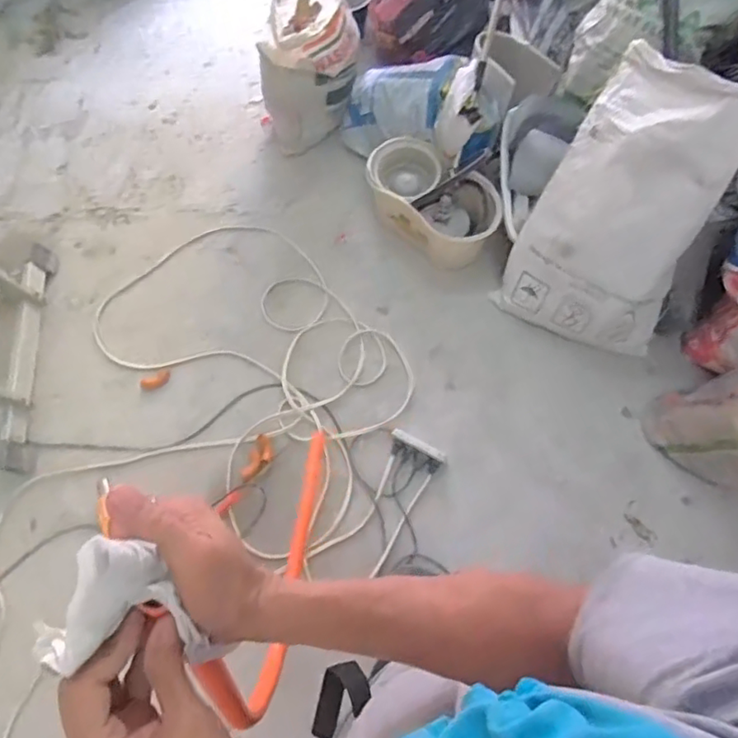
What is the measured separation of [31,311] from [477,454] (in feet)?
4.698

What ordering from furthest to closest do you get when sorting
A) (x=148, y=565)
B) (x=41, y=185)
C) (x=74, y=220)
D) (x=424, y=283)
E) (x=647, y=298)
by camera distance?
(x=41, y=185) > (x=74, y=220) > (x=424, y=283) > (x=647, y=298) > (x=148, y=565)

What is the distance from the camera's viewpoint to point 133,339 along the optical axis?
1.752 meters

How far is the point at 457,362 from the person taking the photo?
171.2 cm

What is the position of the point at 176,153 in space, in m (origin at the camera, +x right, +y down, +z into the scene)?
(-0.744, -0.835, 2.191)

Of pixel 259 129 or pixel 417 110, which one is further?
pixel 259 129

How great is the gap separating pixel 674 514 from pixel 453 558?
664mm

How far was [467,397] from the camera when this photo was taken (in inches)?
65.65

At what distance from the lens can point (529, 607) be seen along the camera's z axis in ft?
1.338

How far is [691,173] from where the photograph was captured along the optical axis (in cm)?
134.6

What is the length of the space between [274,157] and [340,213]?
0.321 meters

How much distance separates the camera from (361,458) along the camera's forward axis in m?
1.607

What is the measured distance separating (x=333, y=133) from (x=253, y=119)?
1.232 feet

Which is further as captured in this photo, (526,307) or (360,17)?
(360,17)

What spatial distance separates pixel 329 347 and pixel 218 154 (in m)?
0.998

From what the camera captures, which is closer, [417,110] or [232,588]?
[232,588]

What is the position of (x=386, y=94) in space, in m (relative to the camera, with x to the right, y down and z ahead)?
(0.059, -0.925, 1.899)

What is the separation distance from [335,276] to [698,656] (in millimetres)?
1763

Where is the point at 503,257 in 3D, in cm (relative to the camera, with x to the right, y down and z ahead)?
(41.9, -34.7, 176.7)

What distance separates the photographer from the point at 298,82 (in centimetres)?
200.9

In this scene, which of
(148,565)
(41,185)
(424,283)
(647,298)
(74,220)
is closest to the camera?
(148,565)

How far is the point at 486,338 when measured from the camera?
1730 millimetres

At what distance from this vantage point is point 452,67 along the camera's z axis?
1.754 metres
